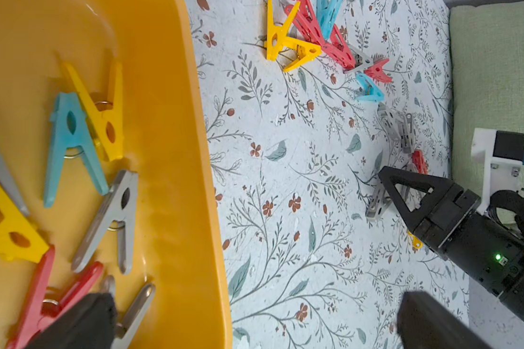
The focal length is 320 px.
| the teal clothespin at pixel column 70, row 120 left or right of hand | Left. |
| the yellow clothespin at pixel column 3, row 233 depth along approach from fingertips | 4.5 cm. |
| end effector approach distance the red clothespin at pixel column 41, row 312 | 4.0 cm. |
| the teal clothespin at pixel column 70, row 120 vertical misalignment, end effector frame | Up: 1.4 cm. |
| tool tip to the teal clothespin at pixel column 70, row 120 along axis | 9.3 cm. |
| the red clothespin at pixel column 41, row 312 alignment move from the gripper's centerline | Left: 10.9 cm, down: 5.8 cm. |
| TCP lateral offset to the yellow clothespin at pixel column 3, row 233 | Left: 11.6 cm. |
